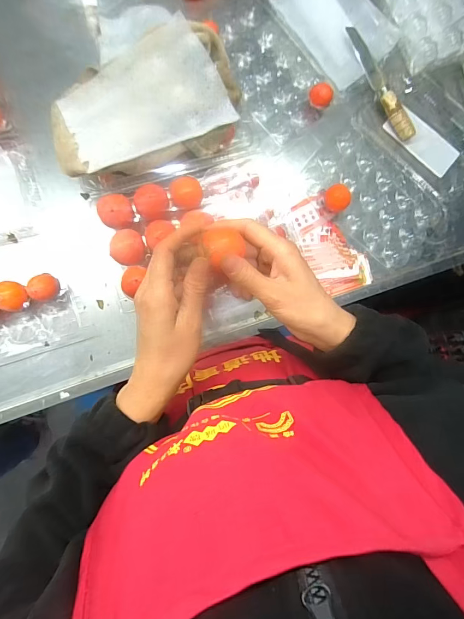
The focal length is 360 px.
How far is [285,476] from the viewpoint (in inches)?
7.78

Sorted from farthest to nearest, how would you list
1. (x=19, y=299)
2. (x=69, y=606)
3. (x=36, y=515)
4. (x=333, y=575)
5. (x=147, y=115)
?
(x=19, y=299)
(x=147, y=115)
(x=36, y=515)
(x=69, y=606)
(x=333, y=575)

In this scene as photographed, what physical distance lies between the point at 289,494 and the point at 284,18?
0.70m

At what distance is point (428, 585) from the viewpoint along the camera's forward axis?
150 mm

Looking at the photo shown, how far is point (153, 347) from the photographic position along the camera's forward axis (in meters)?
0.32

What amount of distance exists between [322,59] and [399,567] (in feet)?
2.23

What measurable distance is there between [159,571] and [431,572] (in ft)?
0.39

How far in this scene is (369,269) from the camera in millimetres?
603

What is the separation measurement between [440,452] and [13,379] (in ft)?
1.83

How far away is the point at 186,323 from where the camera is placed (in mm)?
319

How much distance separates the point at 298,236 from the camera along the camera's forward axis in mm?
594

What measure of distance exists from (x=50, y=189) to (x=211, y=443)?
1.606 ft

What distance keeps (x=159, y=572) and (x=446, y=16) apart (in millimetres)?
842

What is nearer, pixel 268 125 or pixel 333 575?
pixel 333 575

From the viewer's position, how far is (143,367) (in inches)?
12.61

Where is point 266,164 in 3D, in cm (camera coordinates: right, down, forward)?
(5.8, -24.2, 60.2)

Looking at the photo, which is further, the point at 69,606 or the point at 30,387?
the point at 30,387

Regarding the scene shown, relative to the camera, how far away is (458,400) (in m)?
0.23

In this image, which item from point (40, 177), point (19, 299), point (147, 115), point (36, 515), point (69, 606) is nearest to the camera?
point (69, 606)

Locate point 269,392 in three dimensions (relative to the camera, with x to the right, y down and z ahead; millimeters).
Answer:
(31, 69, 299)

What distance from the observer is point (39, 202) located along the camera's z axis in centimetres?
54.1

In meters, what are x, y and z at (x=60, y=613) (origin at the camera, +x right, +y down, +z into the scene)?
(-0.092, 0.163, 0.193)
